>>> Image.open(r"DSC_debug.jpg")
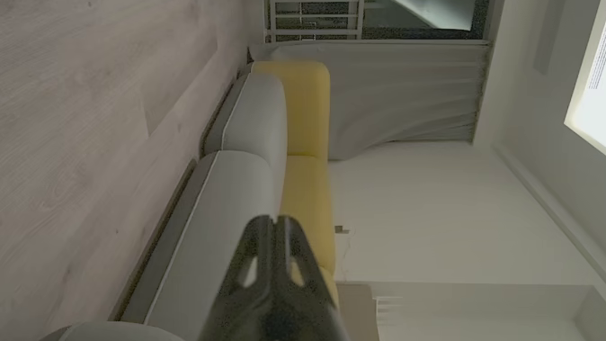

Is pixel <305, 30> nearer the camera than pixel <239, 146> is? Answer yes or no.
No
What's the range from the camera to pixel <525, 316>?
The distance from the camera to pixel <525, 316> is 2.74 meters.
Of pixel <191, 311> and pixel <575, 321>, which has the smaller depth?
Between pixel <191, 311> and pixel <575, 321>, the one more in the foreground is pixel <191, 311>.
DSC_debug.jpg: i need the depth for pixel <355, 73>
From the look of it, pixel <355, 73> is 3.82 meters from the camera.
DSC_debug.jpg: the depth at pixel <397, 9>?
Pixel <397, 9> is at a depth of 3.98 meters.
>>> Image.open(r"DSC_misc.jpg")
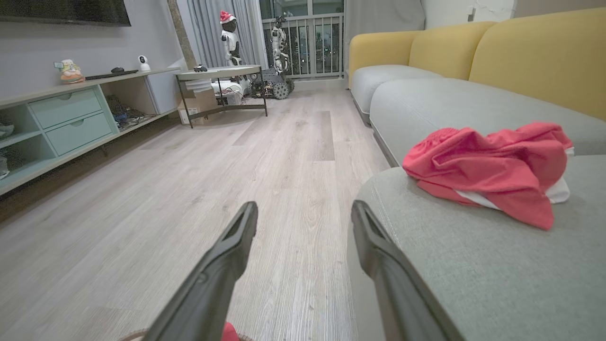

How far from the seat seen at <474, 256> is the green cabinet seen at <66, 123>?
distance from the green cabinet seen at <66, 123> to the seat seen at <474, 256> is roughly 1.88 meters
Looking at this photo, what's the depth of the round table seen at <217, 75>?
From the viewpoint of this photo, the round table seen at <217, 75> is 2.09 meters away.
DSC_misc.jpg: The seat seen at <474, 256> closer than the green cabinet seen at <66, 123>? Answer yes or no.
Yes
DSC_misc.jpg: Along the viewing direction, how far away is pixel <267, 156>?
Pixel <267, 156> lies at roughly 1.49 meters from the camera.
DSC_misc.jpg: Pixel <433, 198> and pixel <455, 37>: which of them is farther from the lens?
Of pixel <433, 198> and pixel <455, 37>, the one farther from the camera is pixel <455, 37>.
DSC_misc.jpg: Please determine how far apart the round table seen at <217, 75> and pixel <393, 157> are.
A string stretched from the round table seen at <217, 75> to pixel <393, 157> would measure 1.71 meters.
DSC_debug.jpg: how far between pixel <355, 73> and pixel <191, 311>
Measured point to point, pixel <355, 73> and pixel <191, 311> are 3.08 meters apart.
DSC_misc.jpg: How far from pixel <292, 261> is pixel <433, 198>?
The vector from pixel <433, 198> to pixel <292, 261> has a length of 0.50 meters.
